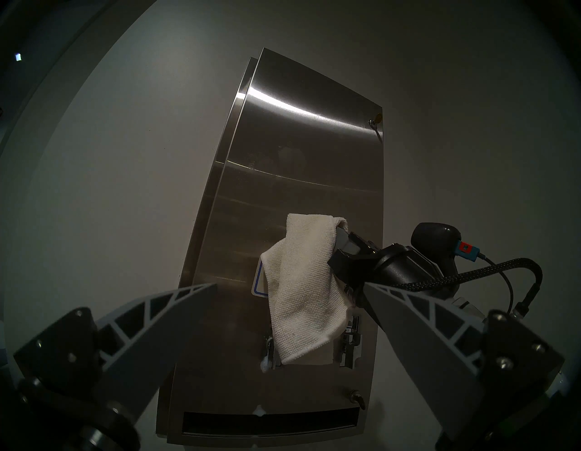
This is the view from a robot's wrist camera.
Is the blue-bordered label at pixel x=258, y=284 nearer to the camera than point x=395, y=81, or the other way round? That would be the blue-bordered label at pixel x=258, y=284.
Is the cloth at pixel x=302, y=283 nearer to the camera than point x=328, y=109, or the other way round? That would be the cloth at pixel x=302, y=283.
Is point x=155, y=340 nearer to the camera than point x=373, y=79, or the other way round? That would be point x=155, y=340.
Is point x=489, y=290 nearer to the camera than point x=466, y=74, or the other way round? That would be point x=489, y=290.
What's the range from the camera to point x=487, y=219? Depth: 48.4 centimeters.
